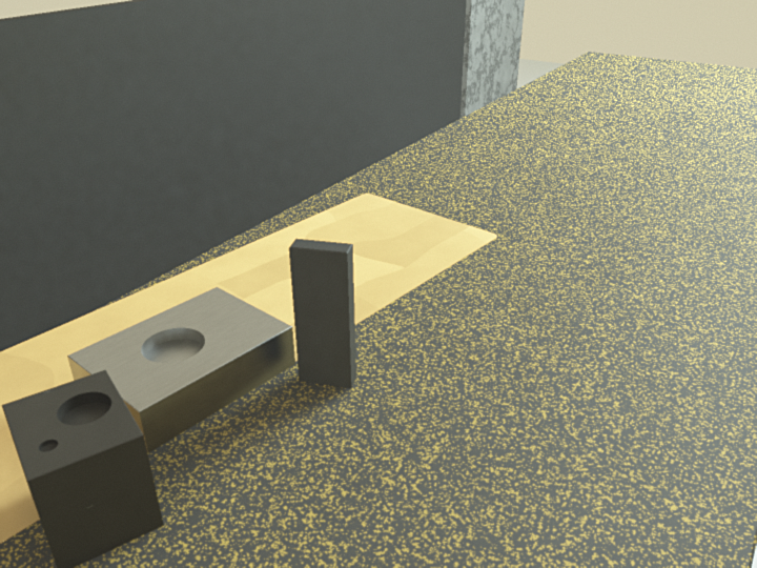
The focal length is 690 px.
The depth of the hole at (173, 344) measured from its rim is 1 cm.
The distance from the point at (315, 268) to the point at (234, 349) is 9 cm.
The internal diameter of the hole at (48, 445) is 1 cm.
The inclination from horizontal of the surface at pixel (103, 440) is 0 deg.
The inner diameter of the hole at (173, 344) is 5 cm.
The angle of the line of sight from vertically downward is 61 deg.
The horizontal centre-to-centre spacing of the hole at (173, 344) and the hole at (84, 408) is 12 cm.
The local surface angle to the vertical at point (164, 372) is 90 deg.
